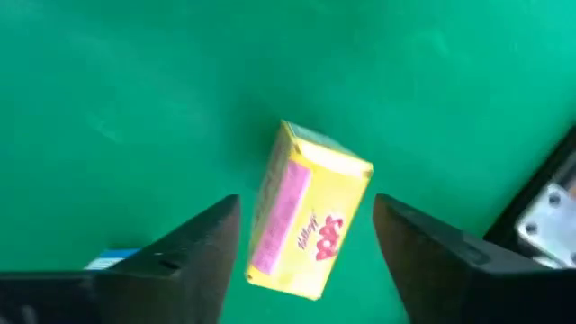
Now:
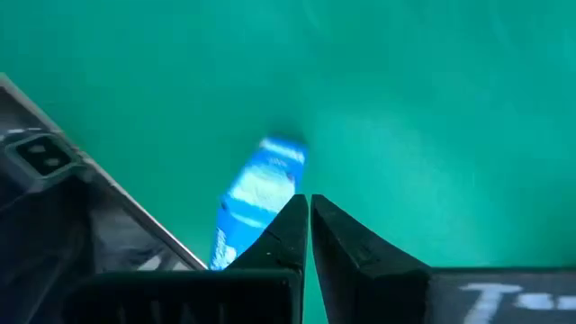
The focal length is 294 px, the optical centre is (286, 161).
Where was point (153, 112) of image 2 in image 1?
out of view
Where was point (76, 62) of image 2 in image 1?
out of view
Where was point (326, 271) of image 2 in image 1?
on the gripper
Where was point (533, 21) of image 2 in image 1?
[290, 87]
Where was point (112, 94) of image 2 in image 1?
out of view
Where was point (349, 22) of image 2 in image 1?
[143, 128]
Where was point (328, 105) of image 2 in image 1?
[156, 203]
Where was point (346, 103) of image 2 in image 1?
[171, 197]
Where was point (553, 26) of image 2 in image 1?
[307, 87]
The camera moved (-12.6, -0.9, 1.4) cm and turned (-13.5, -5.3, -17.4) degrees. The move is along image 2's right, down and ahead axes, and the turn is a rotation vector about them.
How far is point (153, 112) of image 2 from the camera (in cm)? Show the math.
In image 1: out of view, so can't triangulate
Depth ≈ 28.6 cm
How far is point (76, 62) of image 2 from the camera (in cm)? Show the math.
In image 1: out of view, so can't triangulate
Depth ≈ 27.9 cm
